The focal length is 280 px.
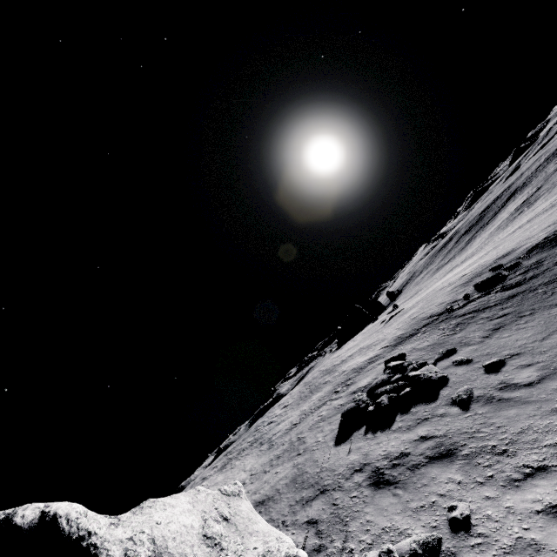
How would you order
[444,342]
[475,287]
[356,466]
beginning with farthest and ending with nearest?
[475,287] > [444,342] > [356,466]

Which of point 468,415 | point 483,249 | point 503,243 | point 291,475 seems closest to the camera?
point 468,415

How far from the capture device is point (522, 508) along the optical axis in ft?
16.7

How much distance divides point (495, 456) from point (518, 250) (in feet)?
74.8

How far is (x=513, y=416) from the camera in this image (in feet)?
24.7

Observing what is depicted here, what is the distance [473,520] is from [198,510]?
5807mm

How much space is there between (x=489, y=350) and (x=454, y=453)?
6.16 meters

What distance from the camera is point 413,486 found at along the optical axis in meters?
7.09

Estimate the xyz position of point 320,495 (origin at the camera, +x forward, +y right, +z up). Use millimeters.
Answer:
(8969, 1359, -6993)

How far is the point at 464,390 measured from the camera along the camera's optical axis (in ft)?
32.1

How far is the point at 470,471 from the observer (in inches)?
259

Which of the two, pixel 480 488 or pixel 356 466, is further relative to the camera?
pixel 356 466

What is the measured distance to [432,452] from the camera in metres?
7.93

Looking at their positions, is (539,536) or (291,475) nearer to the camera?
(539,536)

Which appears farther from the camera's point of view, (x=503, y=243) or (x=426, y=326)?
(x=503, y=243)

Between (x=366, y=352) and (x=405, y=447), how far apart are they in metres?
17.0

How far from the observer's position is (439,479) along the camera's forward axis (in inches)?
271

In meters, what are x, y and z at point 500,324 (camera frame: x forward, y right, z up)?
(13.43, 10.72, -2.20)

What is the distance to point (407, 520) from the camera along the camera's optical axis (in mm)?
6238

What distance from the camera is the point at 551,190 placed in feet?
149

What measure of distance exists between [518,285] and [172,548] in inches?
802

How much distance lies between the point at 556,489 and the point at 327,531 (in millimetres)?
5253

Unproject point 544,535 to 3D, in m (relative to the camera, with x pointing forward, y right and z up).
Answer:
(4.50, 4.29, -4.15)
